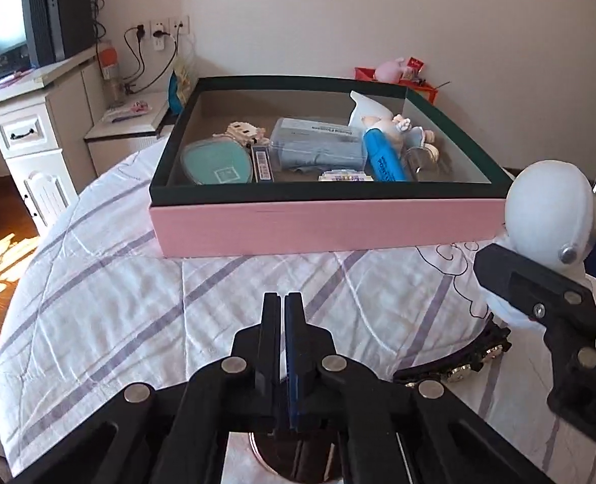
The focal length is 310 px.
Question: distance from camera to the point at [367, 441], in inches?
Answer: 2.1 inches or so.

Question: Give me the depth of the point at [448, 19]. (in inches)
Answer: Estimated at 43.0 inches.

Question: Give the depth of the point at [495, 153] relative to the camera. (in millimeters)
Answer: That's 1702 millimeters.

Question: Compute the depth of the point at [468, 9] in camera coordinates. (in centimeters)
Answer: Around 104.9 centimeters.

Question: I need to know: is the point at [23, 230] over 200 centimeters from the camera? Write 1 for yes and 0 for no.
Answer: 0

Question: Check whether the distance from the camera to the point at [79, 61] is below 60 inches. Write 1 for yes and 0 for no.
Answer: 1

